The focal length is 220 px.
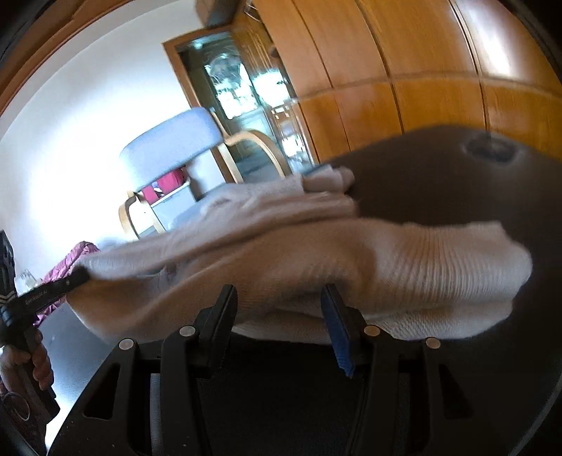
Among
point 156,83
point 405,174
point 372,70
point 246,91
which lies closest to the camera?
point 405,174

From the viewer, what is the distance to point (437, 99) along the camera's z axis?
0.467 meters

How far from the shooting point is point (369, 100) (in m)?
0.759

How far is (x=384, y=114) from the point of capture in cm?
73.6

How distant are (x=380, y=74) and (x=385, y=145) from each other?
468mm

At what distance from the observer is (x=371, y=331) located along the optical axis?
70mm

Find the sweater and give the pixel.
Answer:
(422, 267)

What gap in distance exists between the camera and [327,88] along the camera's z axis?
0.938m

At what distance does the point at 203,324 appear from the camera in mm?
79

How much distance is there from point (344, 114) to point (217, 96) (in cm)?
201.4

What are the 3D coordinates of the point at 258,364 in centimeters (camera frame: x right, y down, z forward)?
(-1.4, 11.5, 16.3)

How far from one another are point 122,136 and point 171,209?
3.698ft

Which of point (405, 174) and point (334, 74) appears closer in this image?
point (405, 174)

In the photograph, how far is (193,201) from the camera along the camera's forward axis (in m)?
2.098

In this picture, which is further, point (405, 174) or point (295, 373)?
point (405, 174)

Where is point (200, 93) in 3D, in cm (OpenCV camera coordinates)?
(-92.0, -173.8, 214.5)

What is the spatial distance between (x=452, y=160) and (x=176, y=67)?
277.1cm

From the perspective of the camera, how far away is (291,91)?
5.490ft
